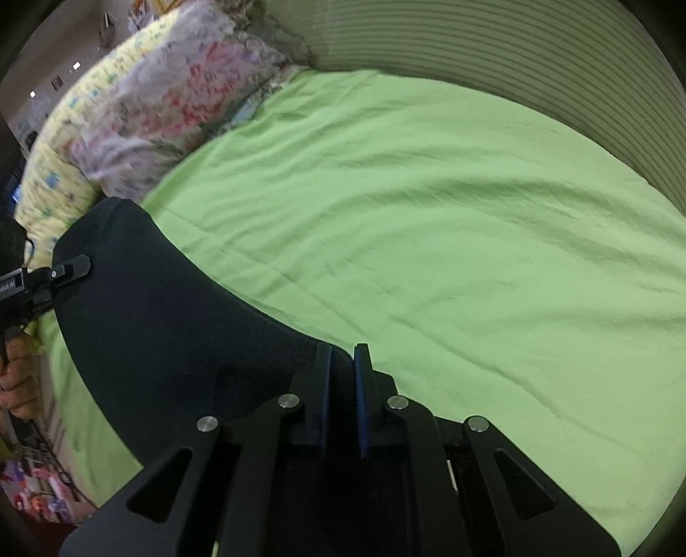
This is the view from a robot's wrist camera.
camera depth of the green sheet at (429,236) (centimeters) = 18.8
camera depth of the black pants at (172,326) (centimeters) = 14.3
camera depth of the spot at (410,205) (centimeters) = 20.2
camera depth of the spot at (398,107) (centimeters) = 24.4
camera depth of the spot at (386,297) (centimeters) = 16.9
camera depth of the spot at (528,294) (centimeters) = 15.3
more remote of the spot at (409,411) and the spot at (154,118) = spot at (154,118)
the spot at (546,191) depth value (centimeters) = 16.9
